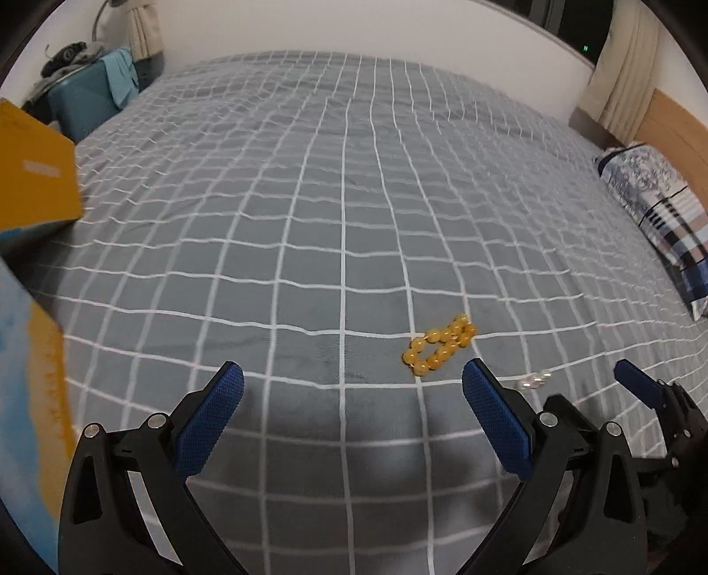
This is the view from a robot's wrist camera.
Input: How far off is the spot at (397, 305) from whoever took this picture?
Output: Around 19.8 centimetres.
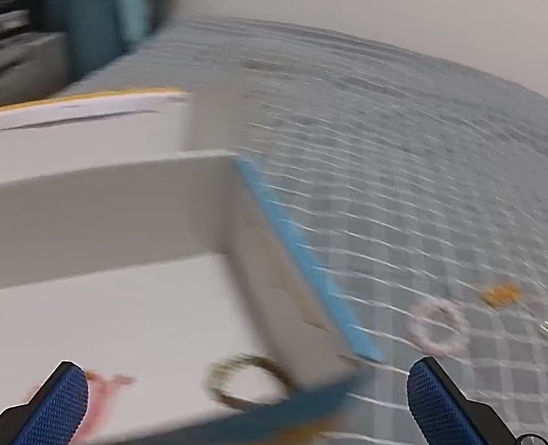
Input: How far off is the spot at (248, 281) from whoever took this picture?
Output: Around 39.0 centimetres.
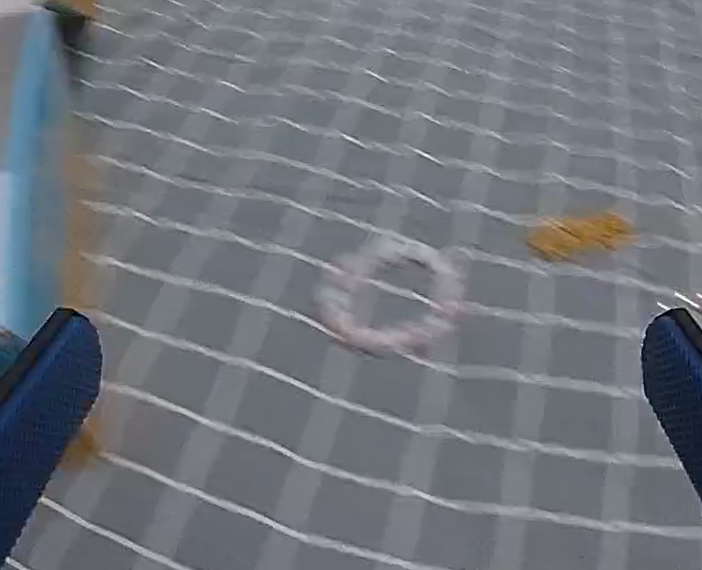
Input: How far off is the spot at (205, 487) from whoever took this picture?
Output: Around 30.3 centimetres.
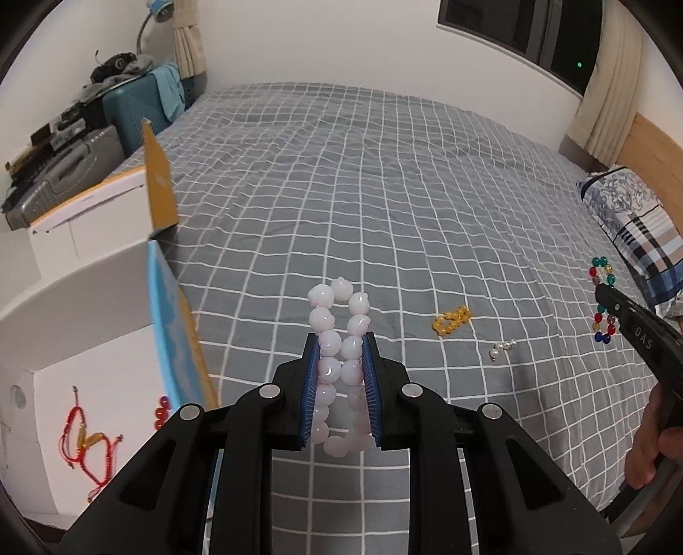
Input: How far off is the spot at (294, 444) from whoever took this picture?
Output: Around 6.2 centimetres.
